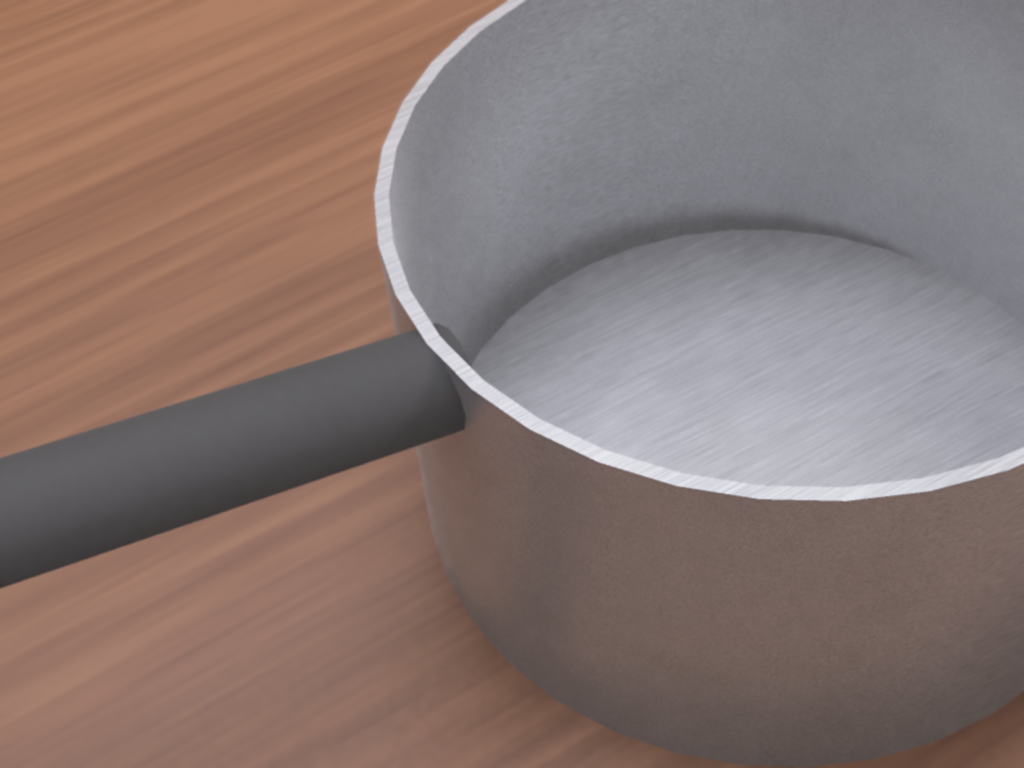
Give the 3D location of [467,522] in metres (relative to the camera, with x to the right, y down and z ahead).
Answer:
(-0.009, 0.029, 0.388)

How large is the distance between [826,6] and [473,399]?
159 mm

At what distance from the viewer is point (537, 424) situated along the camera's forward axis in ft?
1.103

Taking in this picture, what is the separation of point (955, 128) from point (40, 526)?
0.816 ft

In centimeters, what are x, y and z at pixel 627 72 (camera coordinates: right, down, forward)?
(2.8, -7.6, 45.3)

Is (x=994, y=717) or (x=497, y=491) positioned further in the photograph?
(x=994, y=717)

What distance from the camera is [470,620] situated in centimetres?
42.3

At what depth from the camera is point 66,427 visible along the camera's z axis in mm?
469

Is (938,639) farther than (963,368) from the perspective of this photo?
No

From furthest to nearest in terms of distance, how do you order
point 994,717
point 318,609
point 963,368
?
point 963,368 > point 318,609 > point 994,717

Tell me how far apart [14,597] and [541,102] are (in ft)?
0.563

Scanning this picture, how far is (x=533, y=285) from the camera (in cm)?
48.2

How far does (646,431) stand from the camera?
0.453 m

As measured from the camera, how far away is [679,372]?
18.31 inches

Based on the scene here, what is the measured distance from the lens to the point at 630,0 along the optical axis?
43.8cm

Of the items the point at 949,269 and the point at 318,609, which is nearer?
the point at 318,609

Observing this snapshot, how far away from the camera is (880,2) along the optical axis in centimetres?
43.8

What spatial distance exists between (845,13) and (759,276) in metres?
0.076

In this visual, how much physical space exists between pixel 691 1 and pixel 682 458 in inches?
4.33

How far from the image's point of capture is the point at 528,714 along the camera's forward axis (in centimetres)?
40.6

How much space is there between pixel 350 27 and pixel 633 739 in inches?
10.50

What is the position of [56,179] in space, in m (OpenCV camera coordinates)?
(-0.132, -0.059, 0.533)

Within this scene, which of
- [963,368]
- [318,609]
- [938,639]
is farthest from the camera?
[963,368]
